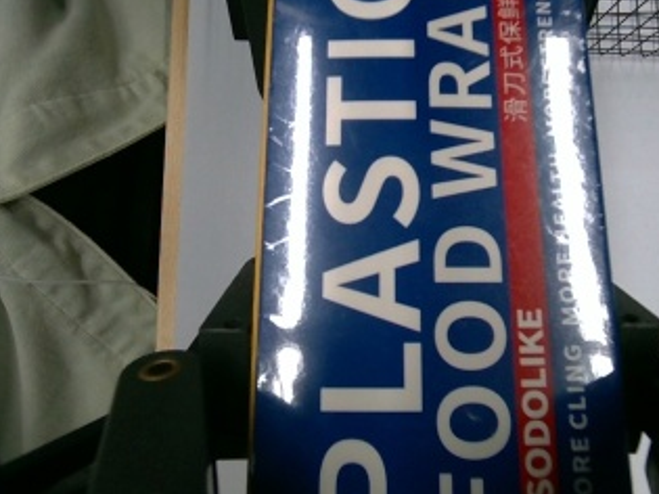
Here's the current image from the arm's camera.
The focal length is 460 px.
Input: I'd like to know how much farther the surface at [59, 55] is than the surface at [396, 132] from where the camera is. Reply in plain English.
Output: 8.7 in more distance.
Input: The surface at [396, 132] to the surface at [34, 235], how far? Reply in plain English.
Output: 10.1 in or so.
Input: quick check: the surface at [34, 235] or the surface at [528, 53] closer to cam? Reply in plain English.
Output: The surface at [528, 53], by the look of it.
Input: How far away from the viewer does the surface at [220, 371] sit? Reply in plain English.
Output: Roughly 2.7 in.
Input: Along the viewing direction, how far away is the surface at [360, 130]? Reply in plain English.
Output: The camera is 2.4 in from the surface at [360, 130].
